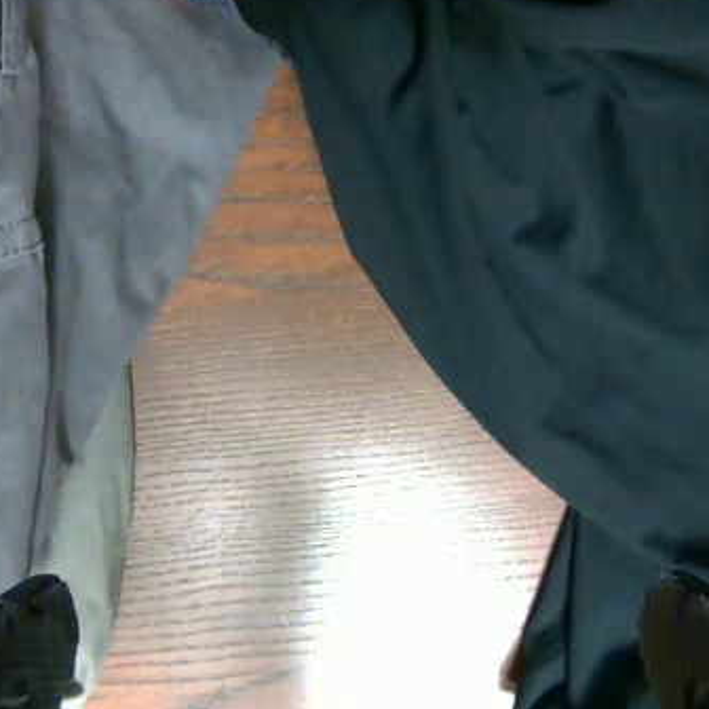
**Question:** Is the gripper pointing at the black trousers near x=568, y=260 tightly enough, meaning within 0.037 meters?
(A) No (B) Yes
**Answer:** (A)

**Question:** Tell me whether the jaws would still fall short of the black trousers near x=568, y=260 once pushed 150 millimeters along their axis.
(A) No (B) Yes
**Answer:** (B)

